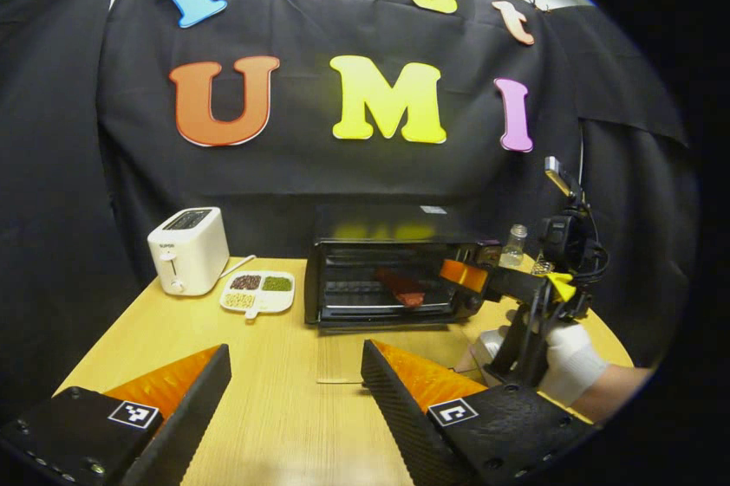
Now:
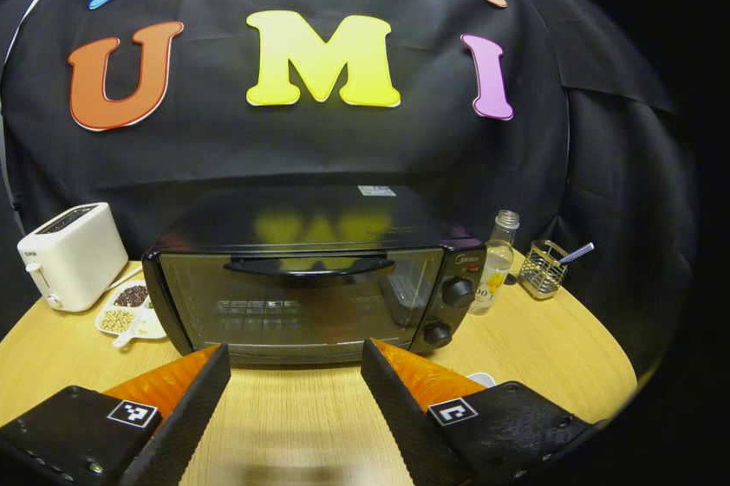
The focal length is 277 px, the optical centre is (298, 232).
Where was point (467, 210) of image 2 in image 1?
[491, 225]
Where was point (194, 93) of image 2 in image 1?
[291, 124]
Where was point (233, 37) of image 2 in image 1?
[320, 77]
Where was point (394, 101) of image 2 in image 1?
[441, 139]
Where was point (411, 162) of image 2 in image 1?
[452, 187]
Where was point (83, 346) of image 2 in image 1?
[208, 321]
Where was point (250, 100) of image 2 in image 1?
[335, 133]
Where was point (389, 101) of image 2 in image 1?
[438, 139]
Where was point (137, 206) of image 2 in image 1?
[238, 213]
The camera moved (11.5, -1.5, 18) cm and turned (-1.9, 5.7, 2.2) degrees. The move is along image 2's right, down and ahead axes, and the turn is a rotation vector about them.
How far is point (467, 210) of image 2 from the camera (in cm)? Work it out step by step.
Same point in image 1: (491, 225)
Lens distortion: too large to triangulate
Estimated depth ≈ 62.8 cm
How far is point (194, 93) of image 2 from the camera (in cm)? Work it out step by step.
Same point in image 1: (291, 124)
Lens distortion: too large to triangulate
Estimated depth ≈ 46.5 cm
